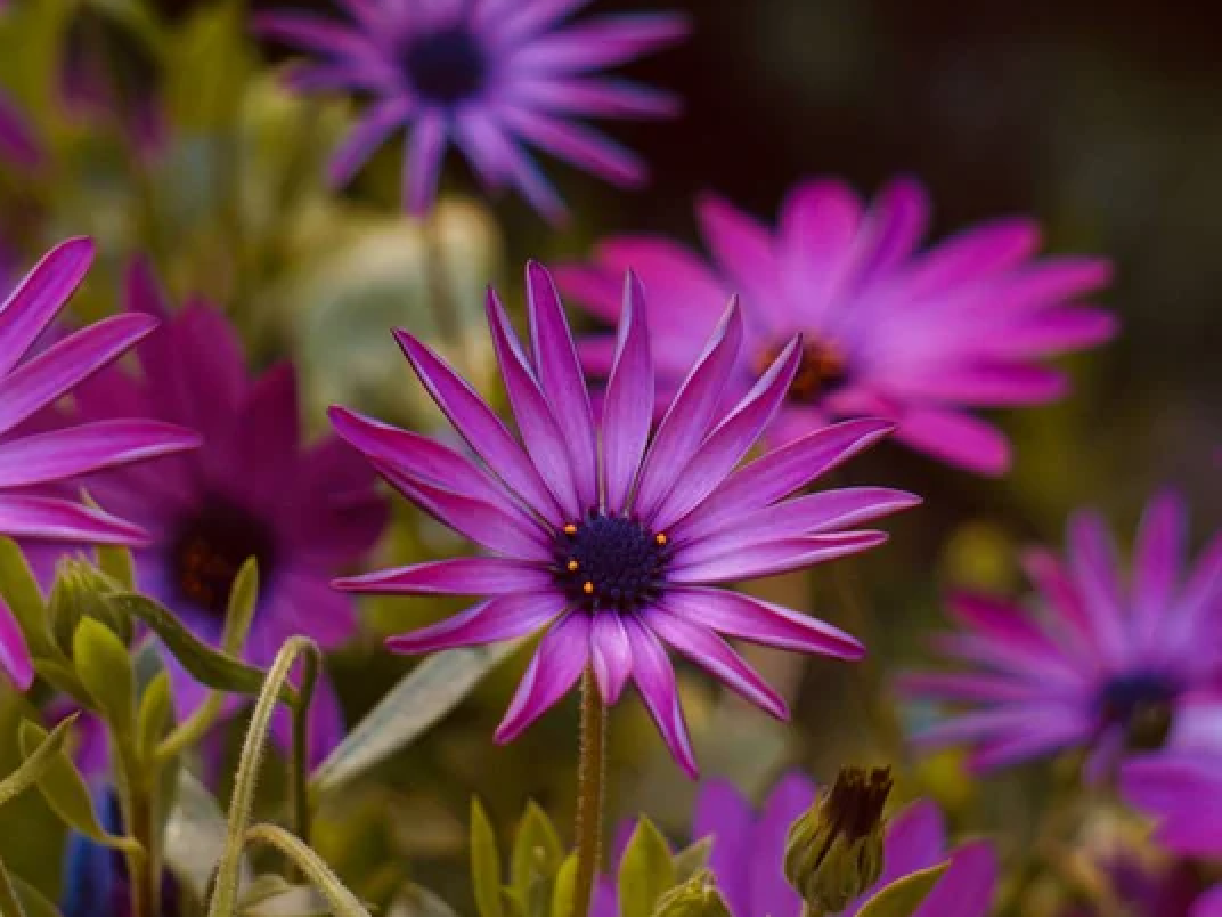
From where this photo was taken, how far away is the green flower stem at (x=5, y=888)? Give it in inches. Roughly 13.0 in
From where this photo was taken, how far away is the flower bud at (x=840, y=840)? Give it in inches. Roughly 12.4 in
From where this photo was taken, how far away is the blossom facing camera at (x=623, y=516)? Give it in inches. Roughly 13.3 in
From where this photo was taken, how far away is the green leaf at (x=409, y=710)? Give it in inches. Roughly 14.7 in
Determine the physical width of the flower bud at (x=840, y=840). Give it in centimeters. Roughly 0.9 cm
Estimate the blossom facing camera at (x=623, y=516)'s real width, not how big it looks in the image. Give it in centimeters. Roughly 5.6 cm
